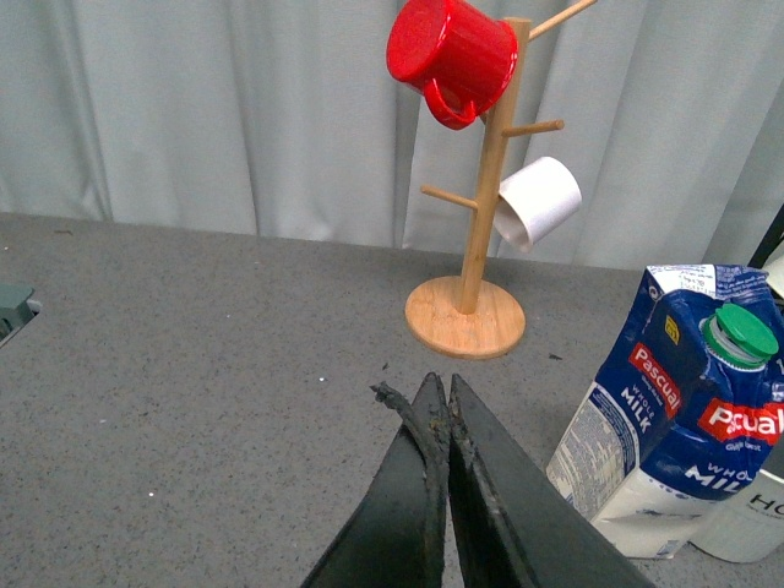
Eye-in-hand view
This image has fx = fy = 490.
[request] Relative to the red mug @ <456, 54>, where is the cup @ <540, 196> along the camera's left/right, up/down and forward/back axes? A rough figure will do.
[reply] right by 93 mm; down by 72 mm; forward by 117 mm
[request] Would the robot find the cup too wide for its fingers, which open to 80 mm?
[reply] nope
